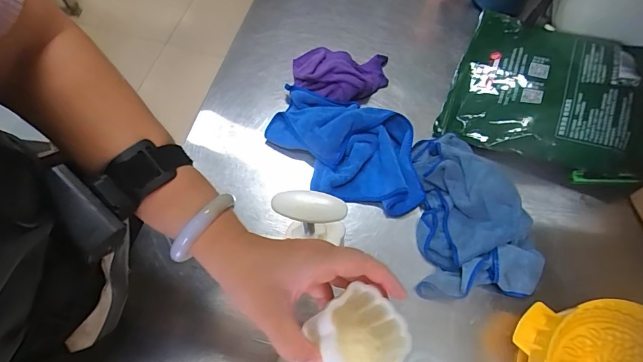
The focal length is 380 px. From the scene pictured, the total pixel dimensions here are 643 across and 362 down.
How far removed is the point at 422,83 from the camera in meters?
0.571

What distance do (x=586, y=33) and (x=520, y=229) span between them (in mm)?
346

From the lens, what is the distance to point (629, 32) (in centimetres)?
55.1

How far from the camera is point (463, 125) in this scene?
542 millimetres

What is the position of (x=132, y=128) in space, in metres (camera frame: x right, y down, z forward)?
(-0.143, -0.040, 0.286)

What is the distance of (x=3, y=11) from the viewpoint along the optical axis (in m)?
0.228

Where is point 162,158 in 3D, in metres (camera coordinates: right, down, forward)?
(-0.121, -0.017, 0.287)

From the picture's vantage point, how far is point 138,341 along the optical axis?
44.4cm

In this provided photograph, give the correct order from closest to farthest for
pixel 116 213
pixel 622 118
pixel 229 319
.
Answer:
pixel 116 213
pixel 229 319
pixel 622 118

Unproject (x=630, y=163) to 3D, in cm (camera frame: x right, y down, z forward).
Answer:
(39.2, -2.2, 48.0)

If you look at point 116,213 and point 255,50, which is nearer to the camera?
point 116,213

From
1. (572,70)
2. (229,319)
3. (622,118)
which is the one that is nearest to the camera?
(229,319)

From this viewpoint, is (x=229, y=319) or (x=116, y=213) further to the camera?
(x=229, y=319)

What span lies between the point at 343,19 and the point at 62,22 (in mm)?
466

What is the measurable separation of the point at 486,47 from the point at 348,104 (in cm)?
23.7

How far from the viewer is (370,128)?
1.654ft

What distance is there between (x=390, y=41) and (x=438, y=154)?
0.763 ft

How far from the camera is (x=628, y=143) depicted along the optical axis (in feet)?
1.559

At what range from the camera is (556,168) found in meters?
0.514

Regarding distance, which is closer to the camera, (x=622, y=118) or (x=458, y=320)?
(x=458, y=320)

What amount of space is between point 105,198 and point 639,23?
697mm

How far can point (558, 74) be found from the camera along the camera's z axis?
536 mm

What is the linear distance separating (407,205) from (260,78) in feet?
0.973
